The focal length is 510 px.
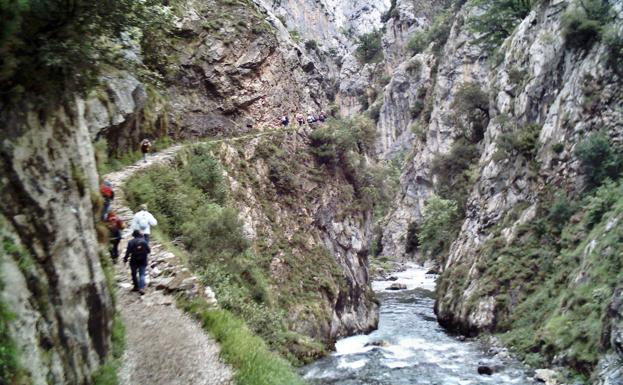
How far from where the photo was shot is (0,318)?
5.39 metres

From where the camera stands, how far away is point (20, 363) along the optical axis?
18.2 feet

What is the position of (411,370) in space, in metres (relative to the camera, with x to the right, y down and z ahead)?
(4.46, 7.94, 22.86)

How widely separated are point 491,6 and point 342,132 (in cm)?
2644

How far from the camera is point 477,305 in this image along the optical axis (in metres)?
29.5

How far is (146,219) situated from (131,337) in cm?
360

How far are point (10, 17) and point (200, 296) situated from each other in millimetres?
8586

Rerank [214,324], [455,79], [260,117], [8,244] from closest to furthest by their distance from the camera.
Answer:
[8,244] → [214,324] → [260,117] → [455,79]

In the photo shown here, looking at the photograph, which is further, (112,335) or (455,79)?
(455,79)

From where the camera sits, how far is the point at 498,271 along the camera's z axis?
1168 inches

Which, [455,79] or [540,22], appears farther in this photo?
[455,79]

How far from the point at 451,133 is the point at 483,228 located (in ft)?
103

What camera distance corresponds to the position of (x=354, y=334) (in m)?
31.0

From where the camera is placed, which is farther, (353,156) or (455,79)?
(455,79)

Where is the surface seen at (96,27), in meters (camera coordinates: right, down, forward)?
(-3.07, -2.35, 7.31)

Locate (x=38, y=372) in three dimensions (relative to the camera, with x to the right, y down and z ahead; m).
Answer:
(-3.17, 2.09, 5.95)

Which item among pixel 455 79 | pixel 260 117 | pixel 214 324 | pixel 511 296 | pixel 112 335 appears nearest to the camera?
pixel 112 335

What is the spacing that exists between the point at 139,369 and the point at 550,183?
91.3 ft

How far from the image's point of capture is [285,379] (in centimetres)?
1045

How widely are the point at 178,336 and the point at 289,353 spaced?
11576 millimetres

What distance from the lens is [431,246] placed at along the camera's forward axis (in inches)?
1848

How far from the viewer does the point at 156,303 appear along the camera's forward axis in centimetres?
1230

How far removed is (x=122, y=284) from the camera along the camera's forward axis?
1302cm
